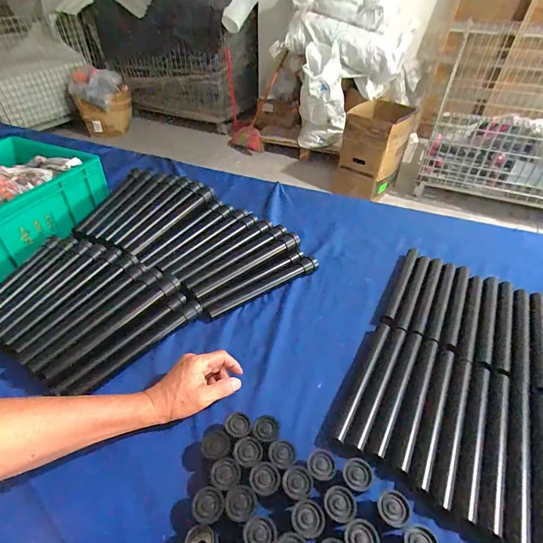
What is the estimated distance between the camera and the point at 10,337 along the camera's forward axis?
0.514m

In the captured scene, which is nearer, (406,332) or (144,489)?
(144,489)

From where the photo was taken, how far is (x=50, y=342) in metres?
0.511

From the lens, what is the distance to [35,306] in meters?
0.568

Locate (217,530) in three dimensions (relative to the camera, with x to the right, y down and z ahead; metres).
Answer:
(-0.057, 0.276, 0.347)

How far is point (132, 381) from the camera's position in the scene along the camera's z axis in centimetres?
50.6

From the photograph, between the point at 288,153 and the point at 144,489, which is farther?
the point at 288,153

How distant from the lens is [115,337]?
535 mm

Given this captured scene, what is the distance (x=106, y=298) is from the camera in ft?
1.884

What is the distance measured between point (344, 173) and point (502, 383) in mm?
1878

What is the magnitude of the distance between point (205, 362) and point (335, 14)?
255.1 cm

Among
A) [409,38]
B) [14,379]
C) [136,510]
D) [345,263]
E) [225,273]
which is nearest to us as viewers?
[136,510]

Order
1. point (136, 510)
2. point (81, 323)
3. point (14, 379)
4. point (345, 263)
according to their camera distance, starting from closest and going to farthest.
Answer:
point (136, 510)
point (14, 379)
point (81, 323)
point (345, 263)

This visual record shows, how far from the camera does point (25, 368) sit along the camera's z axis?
0.478 metres

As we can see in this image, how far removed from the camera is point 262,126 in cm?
271.0

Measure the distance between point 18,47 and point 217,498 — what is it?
2.838m

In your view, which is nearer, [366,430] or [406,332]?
[366,430]

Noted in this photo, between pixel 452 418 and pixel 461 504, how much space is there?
0.105 metres

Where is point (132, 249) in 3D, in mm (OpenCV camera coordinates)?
(-274, -43, 660)

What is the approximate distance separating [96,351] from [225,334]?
20.4cm

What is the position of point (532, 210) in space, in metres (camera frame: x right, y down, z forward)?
(1.415, -0.326, 1.922)

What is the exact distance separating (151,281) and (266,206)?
1.380 feet

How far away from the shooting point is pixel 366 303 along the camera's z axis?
2.067 ft
